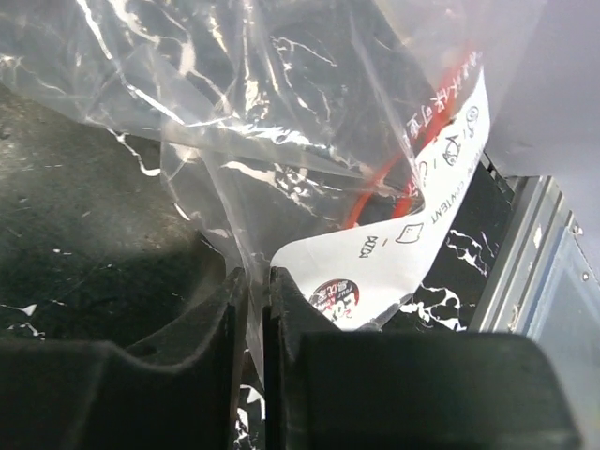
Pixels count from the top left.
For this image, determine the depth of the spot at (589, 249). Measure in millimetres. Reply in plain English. The distance between the lens and the spot at (589, 249) is 420 millimetres.
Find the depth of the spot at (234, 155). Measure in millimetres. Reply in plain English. The range from the camera to the spot at (234, 155) is 183 millimetres.
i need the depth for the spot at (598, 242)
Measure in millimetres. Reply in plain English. Along the camera's viewing axis, the spot at (598, 242) is 408 millimetres out.
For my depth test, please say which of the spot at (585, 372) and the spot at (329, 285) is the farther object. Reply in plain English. Of the spot at (585, 372) and the spot at (329, 285), the one sitting further away is the spot at (585, 372).
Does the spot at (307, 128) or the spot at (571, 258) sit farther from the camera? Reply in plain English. Between the spot at (307, 128) and the spot at (571, 258), the greater distance from the camera belongs to the spot at (571, 258).
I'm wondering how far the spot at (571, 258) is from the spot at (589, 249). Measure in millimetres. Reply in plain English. A straight line from the spot at (589, 249) to the spot at (571, 258) would be 29 millimetres long.
